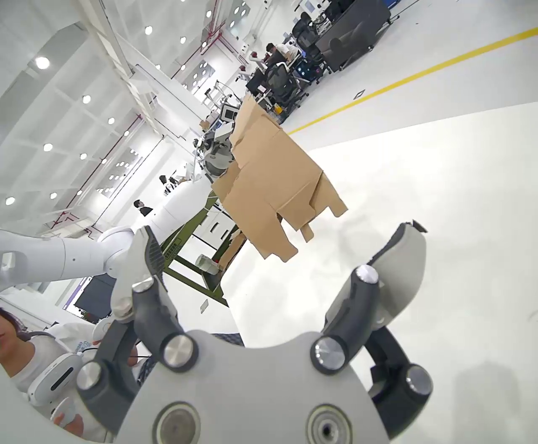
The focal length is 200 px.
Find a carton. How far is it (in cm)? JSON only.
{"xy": [273, 181], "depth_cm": 27.0}
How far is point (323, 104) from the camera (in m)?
2.890
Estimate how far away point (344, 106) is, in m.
2.263
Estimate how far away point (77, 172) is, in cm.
534.1
